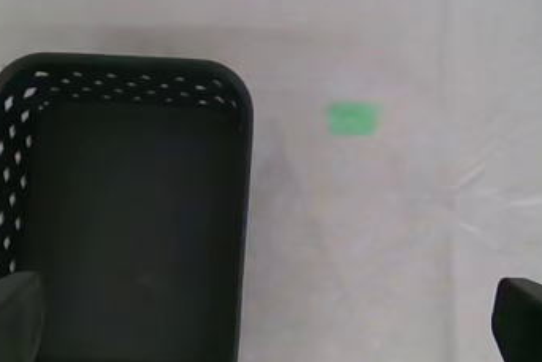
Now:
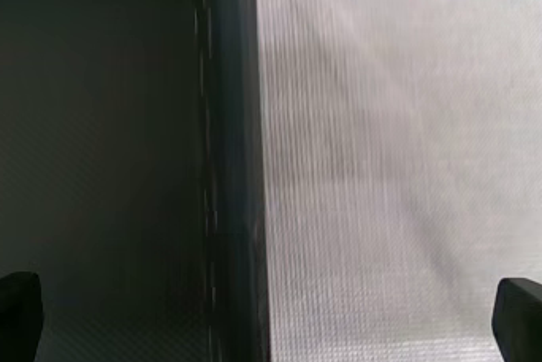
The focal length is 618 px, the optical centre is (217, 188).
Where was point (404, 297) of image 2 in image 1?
[305, 256]
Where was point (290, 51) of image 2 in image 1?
[273, 162]
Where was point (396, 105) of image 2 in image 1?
[310, 185]
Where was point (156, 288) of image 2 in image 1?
[215, 242]
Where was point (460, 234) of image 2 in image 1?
[329, 235]
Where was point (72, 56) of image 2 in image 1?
[193, 156]
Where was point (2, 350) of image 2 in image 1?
on the gripper
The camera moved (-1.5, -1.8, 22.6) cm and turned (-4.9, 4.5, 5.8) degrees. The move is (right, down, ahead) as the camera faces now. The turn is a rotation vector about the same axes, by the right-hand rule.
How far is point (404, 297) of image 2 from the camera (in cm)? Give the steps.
Match in image 1: (305, 256)
Lens distortion: small
Corrected for the turn = (305, 256) rotated by (4.9, -4.5, -5.8) degrees = (259, 196)
Parallax in x = 259 − 404 = -145 px
Pixels from centre = 259 − 217 = 42 px
Depth = (focal length × move right − pixels from centre × move ahead) ÷ parallax = (618 × (-1.5) − 42 × 22.6) ÷ (-145) = (-927 − 949.2) ÷ (-145) = -1876.2 ÷ (-145) = 12.9 cm
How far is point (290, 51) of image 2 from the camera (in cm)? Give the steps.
Match in image 1: (273, 162)
Lens distortion: small
Corrected for the turn = (273, 162) rotated by (4.9, -4.5, -5.8) degrees = (219, 106)
Parallax in x = 219 − 290 = -71 px
Pixels from centre = 219 − 217 = 2 px
Depth = (focal length × move right − pixels from centre × move ahead) ÷ parallax = (618 × (-1.5) − 2 × 22.6) ÷ (-71) = (-927 − 45.2) ÷ (-71) = -972.2 ÷ (-71) = 13.7 cm
